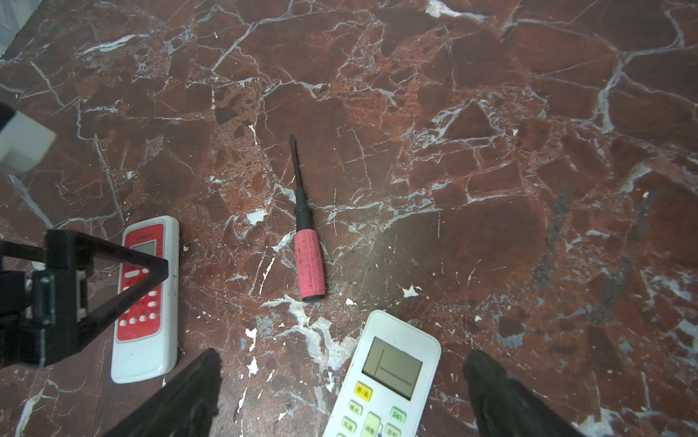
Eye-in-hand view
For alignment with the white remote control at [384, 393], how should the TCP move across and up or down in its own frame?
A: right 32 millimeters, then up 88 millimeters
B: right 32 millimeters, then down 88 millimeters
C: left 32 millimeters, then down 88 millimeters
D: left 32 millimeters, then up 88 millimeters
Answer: B
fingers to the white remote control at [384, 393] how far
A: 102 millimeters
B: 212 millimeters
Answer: A
